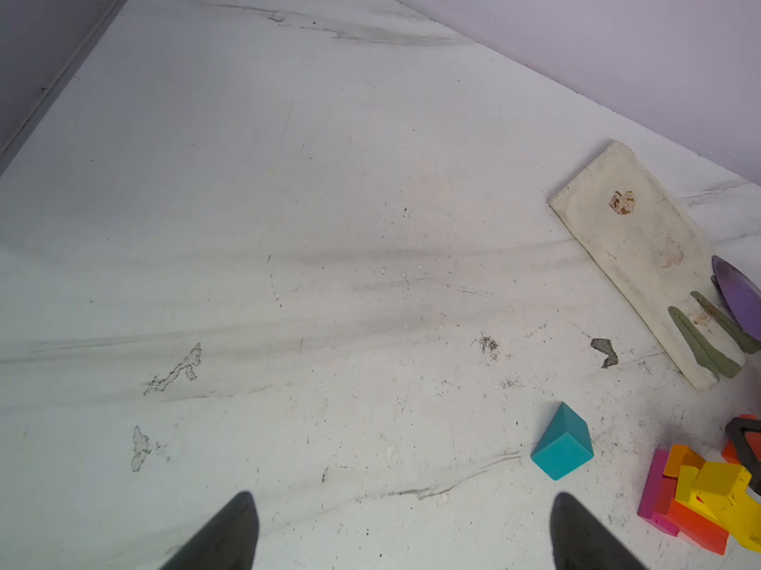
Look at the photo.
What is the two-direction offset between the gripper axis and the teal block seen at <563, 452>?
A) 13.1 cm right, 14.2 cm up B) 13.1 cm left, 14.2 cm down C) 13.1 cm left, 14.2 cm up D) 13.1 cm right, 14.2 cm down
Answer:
D)
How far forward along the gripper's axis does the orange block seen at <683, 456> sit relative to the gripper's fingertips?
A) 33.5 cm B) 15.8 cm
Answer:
B)
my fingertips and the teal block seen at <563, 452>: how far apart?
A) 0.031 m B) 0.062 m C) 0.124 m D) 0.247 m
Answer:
D)
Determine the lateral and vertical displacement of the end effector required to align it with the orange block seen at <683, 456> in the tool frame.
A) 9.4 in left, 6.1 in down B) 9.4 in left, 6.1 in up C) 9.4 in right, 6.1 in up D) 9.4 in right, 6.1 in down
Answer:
D)
